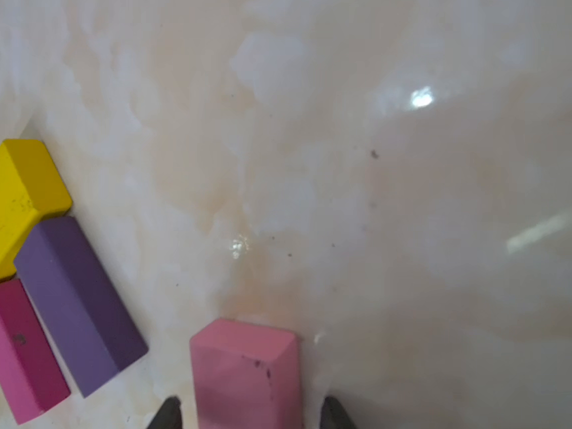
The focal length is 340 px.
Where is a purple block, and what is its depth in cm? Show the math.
Pixel: (90, 325)
Endpoints: (34, 227), (116, 373)
Size in pixels = sqrt((116 - 34)**2 + (373 - 227)**2) = 167 px
Physical size ~ 6.0 cm
Depth = focal length * physical size / size in pixels = 340 * 6.0 / 167 = 12.2 cm
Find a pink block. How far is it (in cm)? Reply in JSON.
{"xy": [33, 385], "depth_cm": 15.4}
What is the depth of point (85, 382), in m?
0.128
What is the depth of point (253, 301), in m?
0.106
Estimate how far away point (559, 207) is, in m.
0.068
